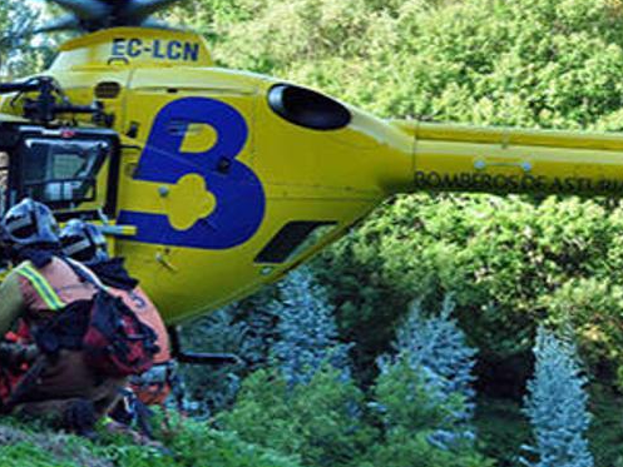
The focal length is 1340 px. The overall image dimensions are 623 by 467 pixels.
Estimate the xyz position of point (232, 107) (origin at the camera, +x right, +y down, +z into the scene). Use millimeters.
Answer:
(-807, -1295, 13666)

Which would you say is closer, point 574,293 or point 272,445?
point 272,445

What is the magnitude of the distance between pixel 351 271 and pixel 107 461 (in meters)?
24.2

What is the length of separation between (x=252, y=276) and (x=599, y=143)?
3878 mm

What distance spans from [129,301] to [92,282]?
0.69m

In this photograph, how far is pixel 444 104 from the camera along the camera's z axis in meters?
33.1

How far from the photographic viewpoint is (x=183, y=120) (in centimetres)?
1360

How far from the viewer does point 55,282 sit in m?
8.88

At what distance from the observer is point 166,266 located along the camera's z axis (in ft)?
44.8

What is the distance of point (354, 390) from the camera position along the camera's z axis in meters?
23.5

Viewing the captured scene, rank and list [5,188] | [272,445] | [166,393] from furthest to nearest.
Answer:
[272,445], [5,188], [166,393]

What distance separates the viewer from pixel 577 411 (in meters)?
26.4

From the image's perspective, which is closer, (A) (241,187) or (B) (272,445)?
(A) (241,187)

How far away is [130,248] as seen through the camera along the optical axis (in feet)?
44.8

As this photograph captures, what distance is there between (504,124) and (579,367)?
20.1ft

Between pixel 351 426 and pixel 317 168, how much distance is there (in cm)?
950

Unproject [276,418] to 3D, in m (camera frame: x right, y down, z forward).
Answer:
(-0.55, 2.90, 20.96)

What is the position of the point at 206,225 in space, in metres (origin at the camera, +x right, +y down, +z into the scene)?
(-1.08, -0.08, 13.67)

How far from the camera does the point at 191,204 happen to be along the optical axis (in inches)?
538

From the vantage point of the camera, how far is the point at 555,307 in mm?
30731

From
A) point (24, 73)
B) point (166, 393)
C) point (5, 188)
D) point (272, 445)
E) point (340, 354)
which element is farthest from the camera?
point (24, 73)

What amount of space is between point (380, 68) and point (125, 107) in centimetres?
2302

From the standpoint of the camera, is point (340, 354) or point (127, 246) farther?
point (340, 354)
